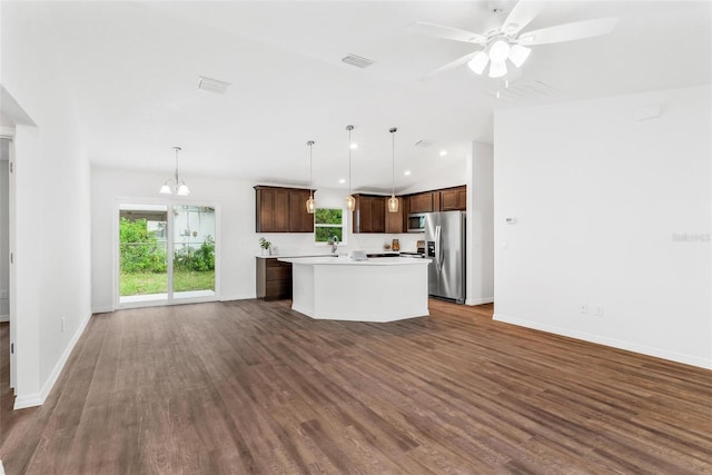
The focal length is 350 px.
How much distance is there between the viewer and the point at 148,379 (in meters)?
3.16

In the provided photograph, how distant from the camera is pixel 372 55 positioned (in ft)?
11.1

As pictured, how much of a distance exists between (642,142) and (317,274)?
435cm

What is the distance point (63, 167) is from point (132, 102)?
1048mm

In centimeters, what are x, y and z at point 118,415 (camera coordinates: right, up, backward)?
(-169, -127, -253)

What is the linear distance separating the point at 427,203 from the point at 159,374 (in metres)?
6.20

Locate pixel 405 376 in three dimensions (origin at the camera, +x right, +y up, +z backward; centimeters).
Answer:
(45, -125, -320)

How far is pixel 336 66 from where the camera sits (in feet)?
12.3

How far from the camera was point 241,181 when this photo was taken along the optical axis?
7.35 meters

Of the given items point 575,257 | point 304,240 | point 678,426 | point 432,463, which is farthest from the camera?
point 304,240

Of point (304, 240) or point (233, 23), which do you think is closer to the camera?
point (233, 23)

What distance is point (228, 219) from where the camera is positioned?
23.7ft

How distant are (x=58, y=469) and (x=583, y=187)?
17.3 feet

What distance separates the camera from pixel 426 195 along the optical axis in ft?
26.4

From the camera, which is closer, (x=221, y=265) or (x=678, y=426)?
(x=678, y=426)

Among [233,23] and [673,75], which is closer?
[233,23]

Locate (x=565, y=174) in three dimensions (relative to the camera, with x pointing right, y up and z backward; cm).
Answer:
(262, 79, -443)

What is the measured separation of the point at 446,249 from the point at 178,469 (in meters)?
5.80

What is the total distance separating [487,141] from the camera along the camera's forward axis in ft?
21.3

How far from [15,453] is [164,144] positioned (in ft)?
14.0

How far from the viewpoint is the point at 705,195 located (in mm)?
3424

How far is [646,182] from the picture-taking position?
3.77 meters

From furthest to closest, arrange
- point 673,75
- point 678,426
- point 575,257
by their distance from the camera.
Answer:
1. point 575,257
2. point 673,75
3. point 678,426
